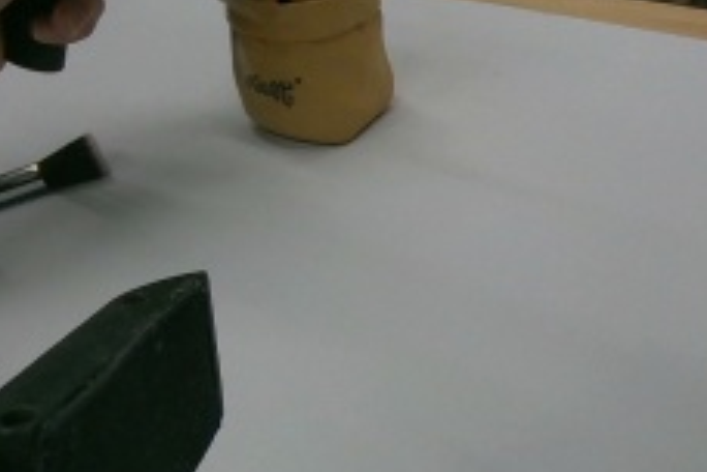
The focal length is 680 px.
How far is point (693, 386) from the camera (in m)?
0.223
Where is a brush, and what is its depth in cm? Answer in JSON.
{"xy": [69, 169], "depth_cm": 34.6}
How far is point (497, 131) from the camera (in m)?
0.353
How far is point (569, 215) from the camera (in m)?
0.296
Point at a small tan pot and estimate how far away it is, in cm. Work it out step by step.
Location: (311, 66)
Endpoints: (232, 63), (382, 38)
Apparent size = sqrt((382 - 232)^2 + (63 - 38)^2) = 152 px
True size: about 7.8 cm
Distance = focal length * true size / apparent size = 680 * 7.8 / 152 = 34.9 cm
